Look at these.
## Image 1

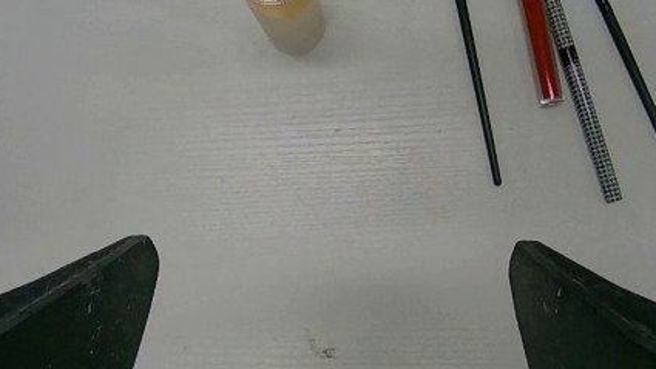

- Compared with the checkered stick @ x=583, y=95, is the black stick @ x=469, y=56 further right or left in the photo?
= left
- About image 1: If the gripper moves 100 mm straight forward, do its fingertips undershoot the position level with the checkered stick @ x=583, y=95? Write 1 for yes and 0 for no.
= 1
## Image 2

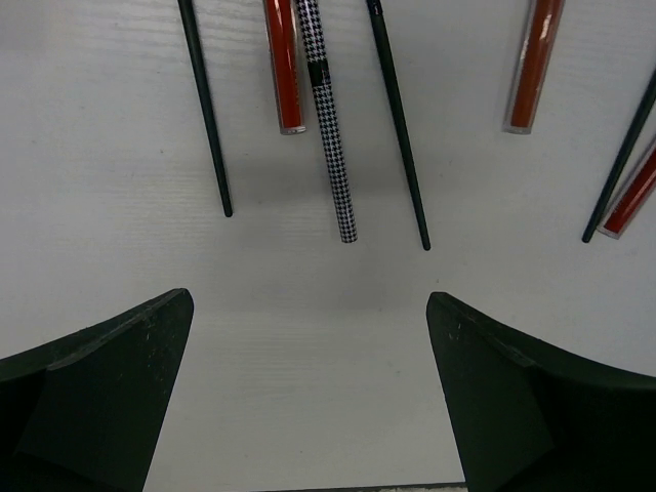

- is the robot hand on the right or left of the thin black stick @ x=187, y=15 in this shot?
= right
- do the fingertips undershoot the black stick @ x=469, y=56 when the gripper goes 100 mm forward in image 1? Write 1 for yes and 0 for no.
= 1
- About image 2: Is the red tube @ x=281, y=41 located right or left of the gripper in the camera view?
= left
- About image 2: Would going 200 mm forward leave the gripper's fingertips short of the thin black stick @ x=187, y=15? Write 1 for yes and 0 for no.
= 0
